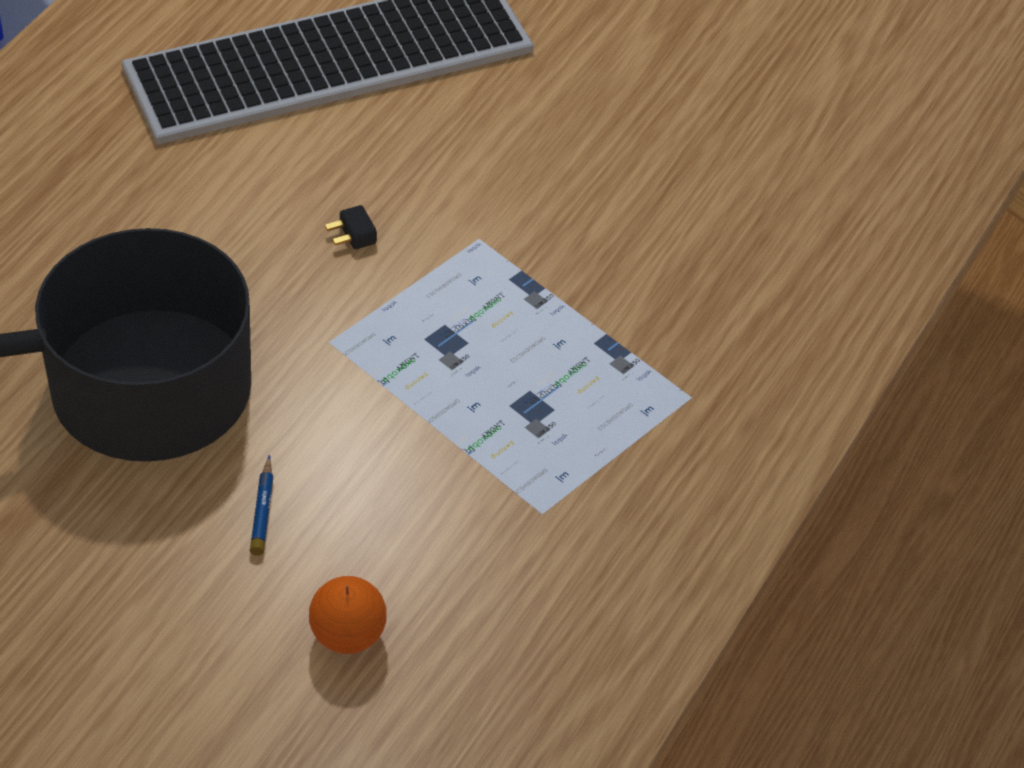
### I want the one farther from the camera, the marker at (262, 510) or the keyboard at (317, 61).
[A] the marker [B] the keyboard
B

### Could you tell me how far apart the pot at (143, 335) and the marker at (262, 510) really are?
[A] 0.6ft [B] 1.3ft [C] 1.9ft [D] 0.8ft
D

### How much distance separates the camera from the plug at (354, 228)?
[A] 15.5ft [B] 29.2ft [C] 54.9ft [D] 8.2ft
D

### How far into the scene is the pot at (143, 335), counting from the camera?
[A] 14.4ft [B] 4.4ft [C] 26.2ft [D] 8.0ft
D

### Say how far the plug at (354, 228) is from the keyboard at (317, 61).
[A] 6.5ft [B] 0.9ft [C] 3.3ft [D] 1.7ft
B

